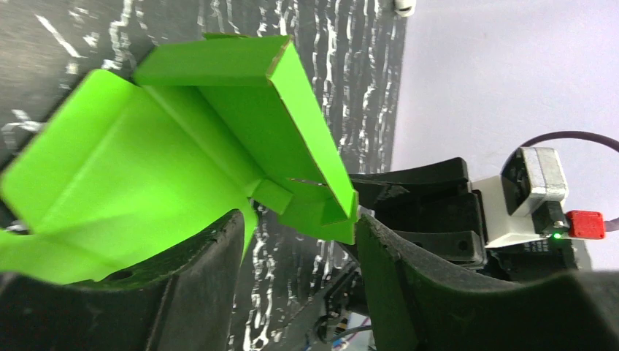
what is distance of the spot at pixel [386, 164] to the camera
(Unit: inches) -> ~26.9 in.
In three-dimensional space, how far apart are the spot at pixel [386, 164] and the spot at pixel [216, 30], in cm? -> ~54.5 cm.
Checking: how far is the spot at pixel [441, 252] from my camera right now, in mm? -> ~234 mm.
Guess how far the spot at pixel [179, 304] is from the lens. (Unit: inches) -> ~2.9 in.
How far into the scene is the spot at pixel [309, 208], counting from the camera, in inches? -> ~9.1 in.
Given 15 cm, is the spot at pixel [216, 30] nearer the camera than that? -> No.
